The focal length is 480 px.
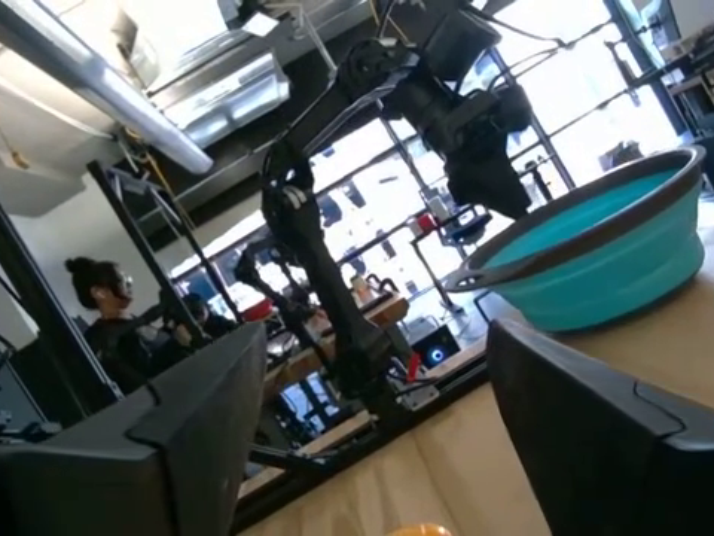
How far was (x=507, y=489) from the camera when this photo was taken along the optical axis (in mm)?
498

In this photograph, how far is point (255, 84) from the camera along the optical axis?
3.874 m

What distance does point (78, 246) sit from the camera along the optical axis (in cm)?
370.0

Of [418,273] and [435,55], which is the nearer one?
[435,55]

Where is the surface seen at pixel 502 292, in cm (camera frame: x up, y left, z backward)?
(-1.9, -11.1, -37.7)

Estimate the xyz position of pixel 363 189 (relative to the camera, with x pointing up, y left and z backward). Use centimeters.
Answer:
(70.6, -5.6, -440.1)

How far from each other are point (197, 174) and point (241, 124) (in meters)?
0.678

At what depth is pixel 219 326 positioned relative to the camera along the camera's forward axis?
6.999 feet

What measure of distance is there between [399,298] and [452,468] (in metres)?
1.215

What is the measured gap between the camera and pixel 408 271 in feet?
14.310

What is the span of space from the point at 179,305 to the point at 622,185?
1.761 m

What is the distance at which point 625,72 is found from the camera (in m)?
3.974

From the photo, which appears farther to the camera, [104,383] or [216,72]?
[216,72]

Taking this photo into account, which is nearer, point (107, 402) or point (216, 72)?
point (107, 402)

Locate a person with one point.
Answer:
[91, 298]

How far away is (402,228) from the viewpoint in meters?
4.350

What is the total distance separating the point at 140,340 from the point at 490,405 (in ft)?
5.649

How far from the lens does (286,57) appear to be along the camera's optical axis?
423.2 centimetres
